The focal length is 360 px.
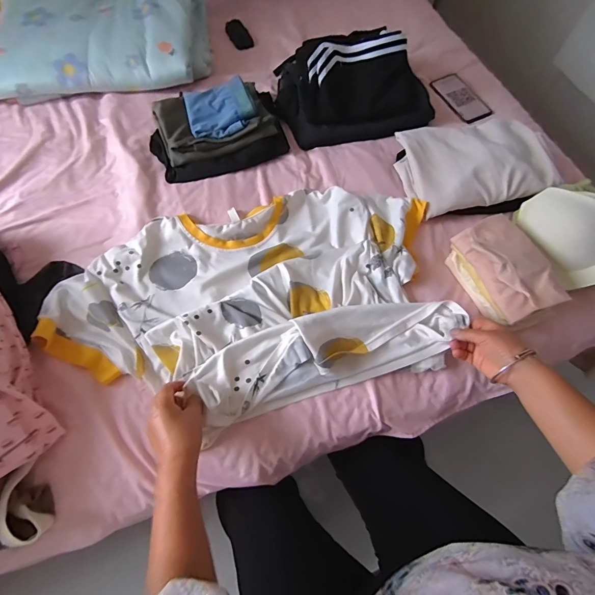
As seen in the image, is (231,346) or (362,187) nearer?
(231,346)

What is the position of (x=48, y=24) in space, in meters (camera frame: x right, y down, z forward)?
(-0.611, -0.670, 0.880)

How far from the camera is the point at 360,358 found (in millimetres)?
590

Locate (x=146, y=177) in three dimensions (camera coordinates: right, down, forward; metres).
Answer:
(-0.311, -0.249, 0.740)

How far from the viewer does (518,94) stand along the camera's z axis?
5.075 ft

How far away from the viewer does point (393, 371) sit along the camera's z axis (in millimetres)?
594

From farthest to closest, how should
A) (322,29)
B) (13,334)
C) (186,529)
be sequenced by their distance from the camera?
(322,29) → (13,334) → (186,529)

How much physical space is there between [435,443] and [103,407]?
0.716 metres

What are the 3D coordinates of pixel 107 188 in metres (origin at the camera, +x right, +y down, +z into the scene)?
(-0.393, -0.226, 0.742)

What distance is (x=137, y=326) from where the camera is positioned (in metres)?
0.604

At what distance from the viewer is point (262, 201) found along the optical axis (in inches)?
29.18

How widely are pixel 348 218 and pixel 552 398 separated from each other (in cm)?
43.9

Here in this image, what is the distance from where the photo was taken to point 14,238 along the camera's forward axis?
0.692m

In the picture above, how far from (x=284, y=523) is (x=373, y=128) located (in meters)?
0.810

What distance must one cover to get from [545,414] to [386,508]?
0.947ft

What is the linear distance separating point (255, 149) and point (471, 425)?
30.74 inches

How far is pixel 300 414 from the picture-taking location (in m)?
0.561

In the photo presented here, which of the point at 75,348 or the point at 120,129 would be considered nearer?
the point at 75,348

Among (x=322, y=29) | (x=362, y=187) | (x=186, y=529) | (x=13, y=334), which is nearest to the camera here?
(x=186, y=529)

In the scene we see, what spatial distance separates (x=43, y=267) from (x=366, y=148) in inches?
27.53

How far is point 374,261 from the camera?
25.70 inches

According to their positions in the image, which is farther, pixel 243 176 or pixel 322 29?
pixel 322 29

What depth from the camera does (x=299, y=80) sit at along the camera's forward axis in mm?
831
